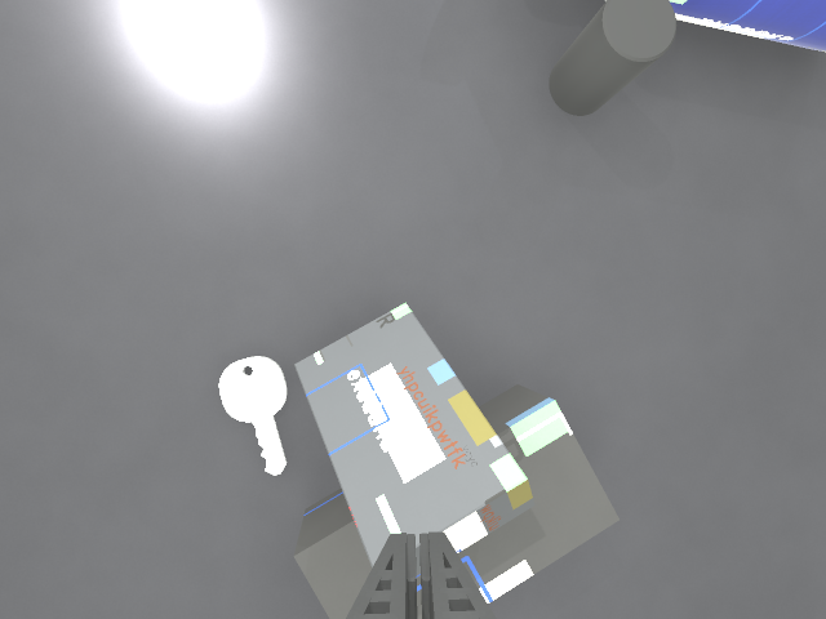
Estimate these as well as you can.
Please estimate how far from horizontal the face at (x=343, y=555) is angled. 0°
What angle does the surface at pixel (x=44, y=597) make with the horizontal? 0°
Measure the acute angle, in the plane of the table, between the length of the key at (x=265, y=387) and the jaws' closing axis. 76°
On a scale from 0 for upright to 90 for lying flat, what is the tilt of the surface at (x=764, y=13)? 4°
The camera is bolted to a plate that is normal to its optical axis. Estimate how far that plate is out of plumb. 83°
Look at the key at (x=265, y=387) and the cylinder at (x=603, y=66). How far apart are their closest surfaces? 164 mm
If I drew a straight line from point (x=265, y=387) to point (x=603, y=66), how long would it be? 177 mm
